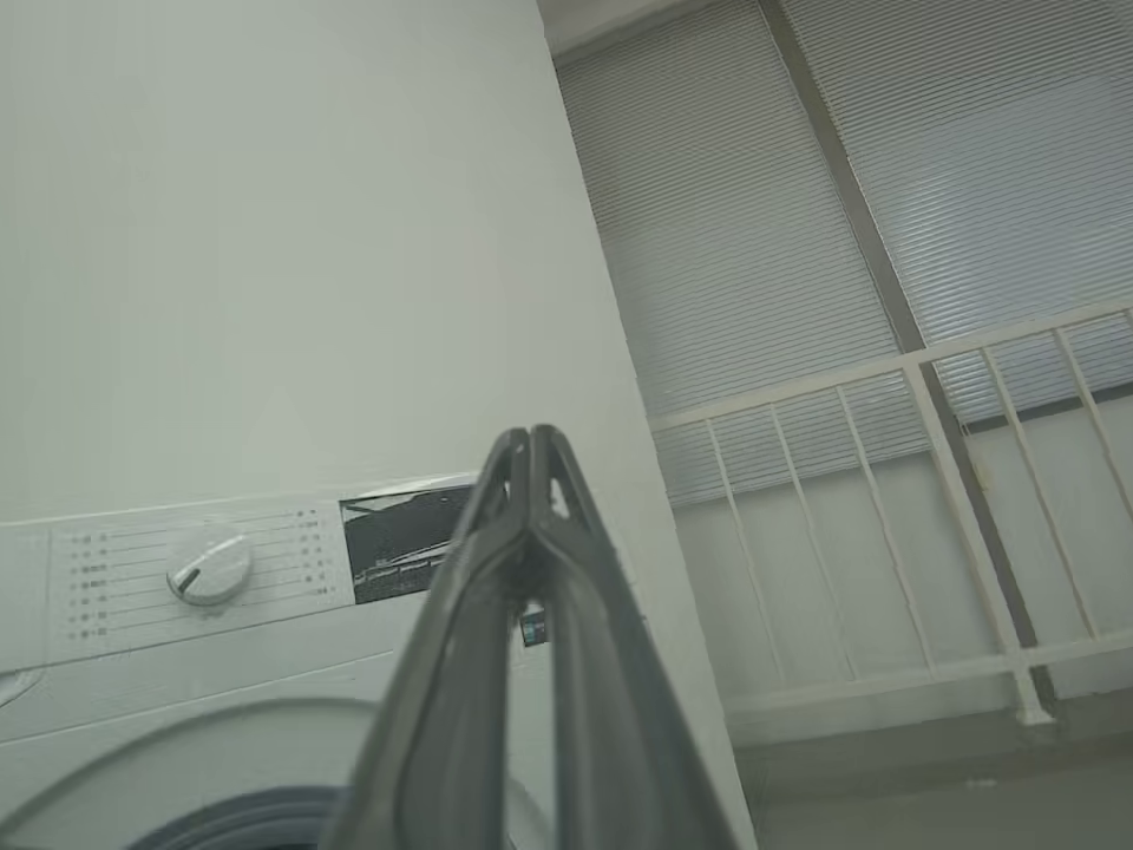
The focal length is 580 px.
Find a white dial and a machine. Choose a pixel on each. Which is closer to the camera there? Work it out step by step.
White dial: at (210, 556), depth ≈ 40.7 cm
Machine: at (85, 682), depth ≈ 35.8 cm
Depths: 35.8 < 40.7
Closer: machine
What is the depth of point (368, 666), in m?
0.431
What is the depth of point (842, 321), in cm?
116.7
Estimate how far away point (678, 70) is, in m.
1.350
